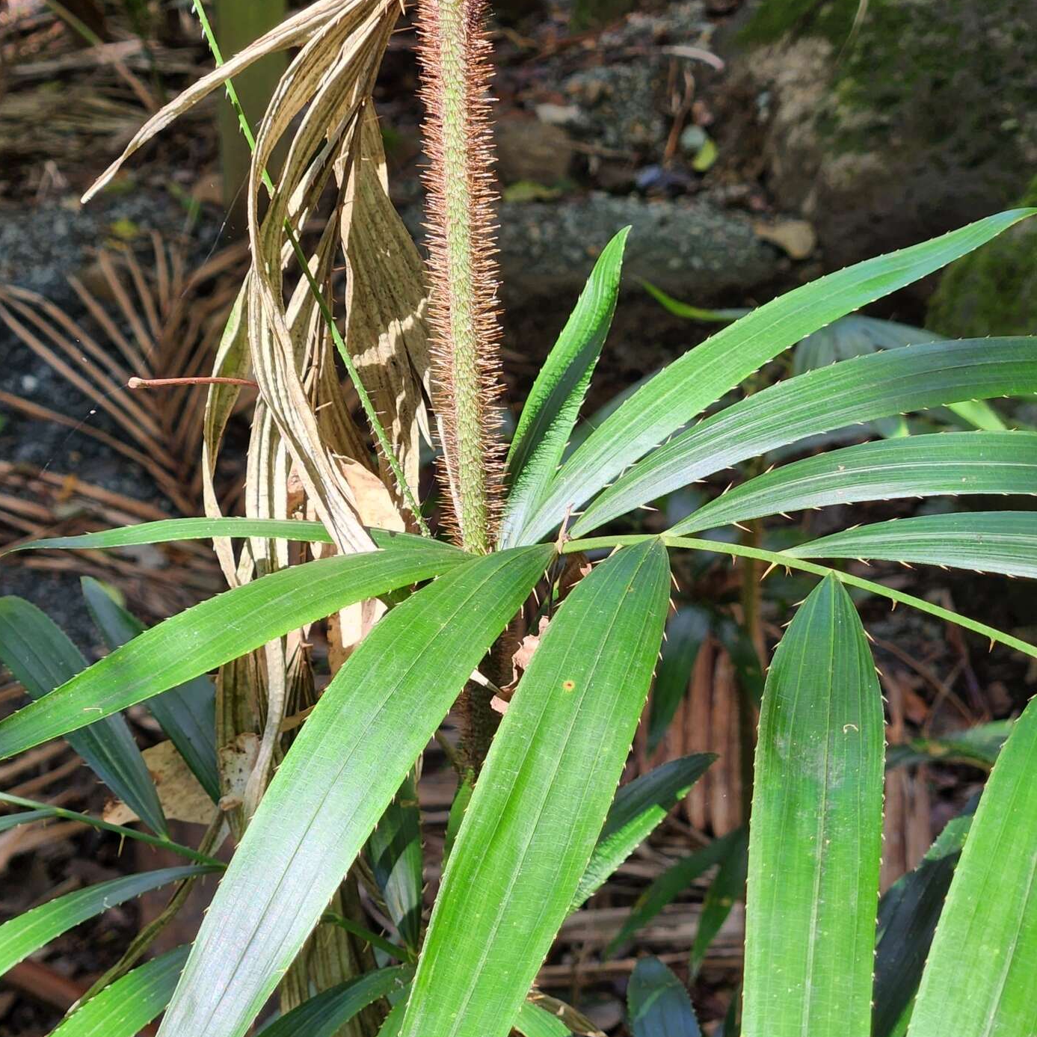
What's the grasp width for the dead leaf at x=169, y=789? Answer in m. 0.038 m
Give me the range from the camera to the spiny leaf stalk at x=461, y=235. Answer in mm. 556 mm
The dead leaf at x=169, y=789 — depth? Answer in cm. 72.6 cm
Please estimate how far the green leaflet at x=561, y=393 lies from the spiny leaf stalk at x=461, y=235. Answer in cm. 10.3 cm
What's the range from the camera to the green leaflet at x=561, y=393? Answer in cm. 64.3 cm
